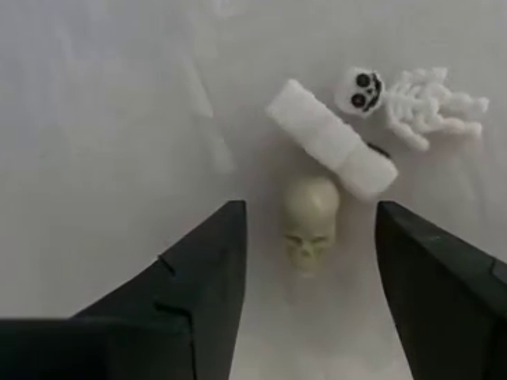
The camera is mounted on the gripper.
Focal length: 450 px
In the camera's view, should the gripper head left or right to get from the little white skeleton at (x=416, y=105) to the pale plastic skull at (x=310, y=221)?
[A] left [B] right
[A] left

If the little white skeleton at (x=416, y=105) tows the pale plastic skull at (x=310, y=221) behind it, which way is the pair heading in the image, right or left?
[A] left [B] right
[B] right

